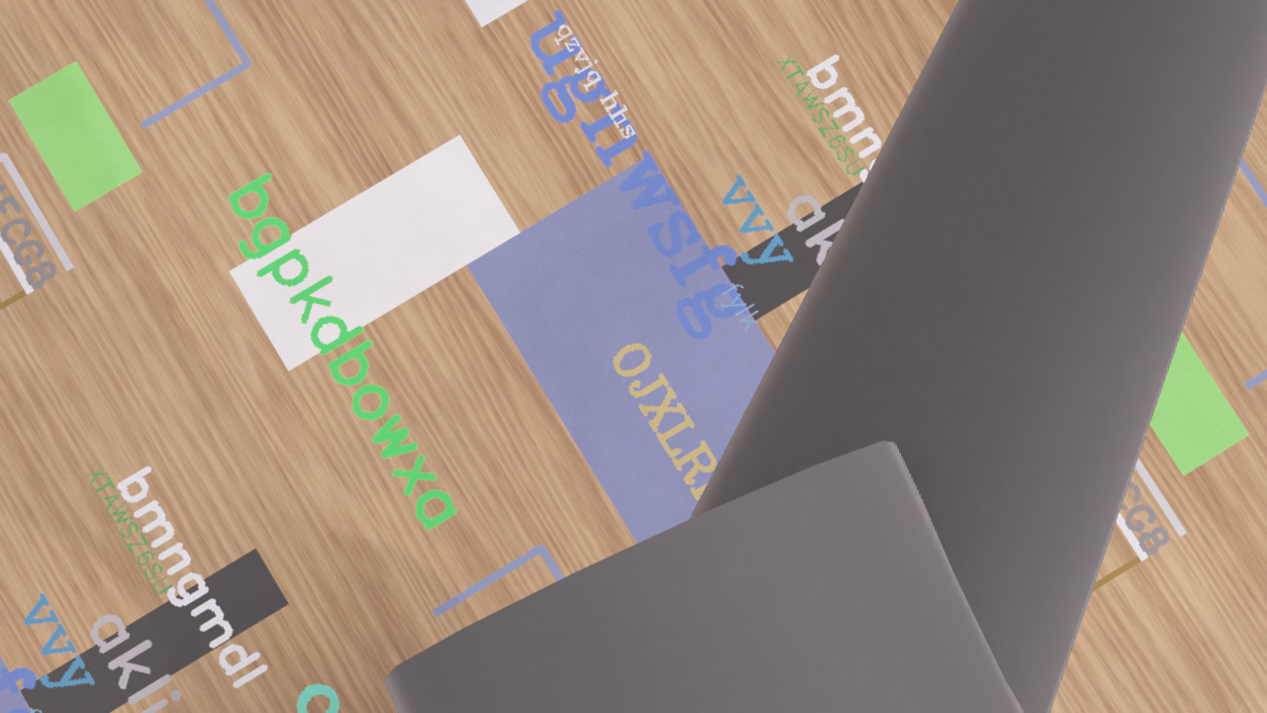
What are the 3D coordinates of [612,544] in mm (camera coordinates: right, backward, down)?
(-5, -593, 47)

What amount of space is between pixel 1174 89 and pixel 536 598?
130 mm

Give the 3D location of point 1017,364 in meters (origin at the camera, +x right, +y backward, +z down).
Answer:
(0.043, -0.267, 0.001)

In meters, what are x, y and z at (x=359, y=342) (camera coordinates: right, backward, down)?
(-0.069, -0.600, -0.004)

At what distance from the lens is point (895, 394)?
262mm

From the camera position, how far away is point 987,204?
28.5 centimetres

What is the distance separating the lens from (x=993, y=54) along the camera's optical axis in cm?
30.9

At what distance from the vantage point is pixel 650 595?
22.1 centimetres

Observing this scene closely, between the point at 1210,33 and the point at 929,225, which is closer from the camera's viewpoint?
the point at 929,225

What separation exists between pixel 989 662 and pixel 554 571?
0.360 meters

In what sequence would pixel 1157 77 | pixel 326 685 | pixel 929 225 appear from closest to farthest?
pixel 929 225 → pixel 1157 77 → pixel 326 685

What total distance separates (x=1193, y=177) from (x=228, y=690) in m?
0.348

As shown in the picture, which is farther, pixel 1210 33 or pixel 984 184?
pixel 1210 33

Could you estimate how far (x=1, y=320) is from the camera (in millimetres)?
600

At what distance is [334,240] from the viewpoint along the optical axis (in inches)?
23.77

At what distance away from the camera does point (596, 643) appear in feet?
0.725

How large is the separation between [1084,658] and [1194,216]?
0.997ft

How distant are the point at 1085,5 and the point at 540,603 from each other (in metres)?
0.133

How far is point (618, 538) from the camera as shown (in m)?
0.593

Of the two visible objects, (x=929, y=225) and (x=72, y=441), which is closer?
(x=929, y=225)

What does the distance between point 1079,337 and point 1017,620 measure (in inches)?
1.62

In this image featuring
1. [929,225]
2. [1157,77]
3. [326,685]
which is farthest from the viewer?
[326,685]

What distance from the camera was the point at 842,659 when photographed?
22.3 centimetres
